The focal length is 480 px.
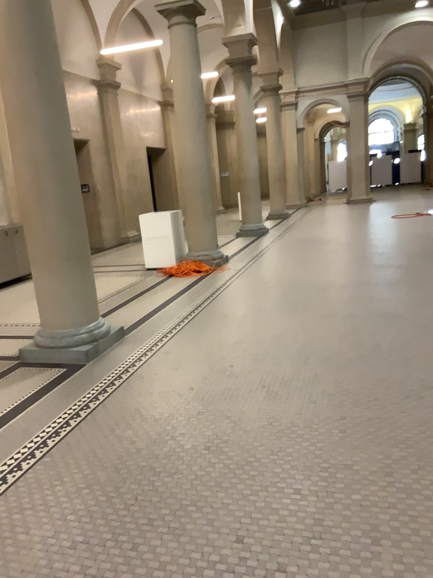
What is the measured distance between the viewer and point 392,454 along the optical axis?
8.25 feet

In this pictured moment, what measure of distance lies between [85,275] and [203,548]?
10.1 ft

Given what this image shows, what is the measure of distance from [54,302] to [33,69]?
1978 millimetres

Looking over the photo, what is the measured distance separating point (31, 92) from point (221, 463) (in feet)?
10.8

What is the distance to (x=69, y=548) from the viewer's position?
2061 millimetres

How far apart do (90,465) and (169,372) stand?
1.28 metres

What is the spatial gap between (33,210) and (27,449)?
2.14 meters

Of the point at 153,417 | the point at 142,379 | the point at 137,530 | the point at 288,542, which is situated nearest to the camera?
the point at 288,542

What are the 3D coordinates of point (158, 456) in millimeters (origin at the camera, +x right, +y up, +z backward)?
(-324, -974, -2709)

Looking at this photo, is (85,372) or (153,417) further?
(85,372)

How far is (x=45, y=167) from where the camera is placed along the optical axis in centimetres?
411

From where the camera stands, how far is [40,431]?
10.2 ft

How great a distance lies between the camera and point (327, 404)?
3.11m

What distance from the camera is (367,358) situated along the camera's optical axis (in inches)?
148

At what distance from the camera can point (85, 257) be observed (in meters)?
4.57

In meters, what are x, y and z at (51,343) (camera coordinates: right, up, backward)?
(-1.54, -0.57, -4.52)

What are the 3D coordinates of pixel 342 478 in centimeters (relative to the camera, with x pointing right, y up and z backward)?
(62, -96, -236)

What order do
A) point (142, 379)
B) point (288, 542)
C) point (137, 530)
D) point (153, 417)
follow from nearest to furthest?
point (288, 542)
point (137, 530)
point (153, 417)
point (142, 379)

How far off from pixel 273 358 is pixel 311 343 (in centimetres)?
46

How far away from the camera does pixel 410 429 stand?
8.96 ft

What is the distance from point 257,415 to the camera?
3.07m

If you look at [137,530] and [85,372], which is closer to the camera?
[137,530]
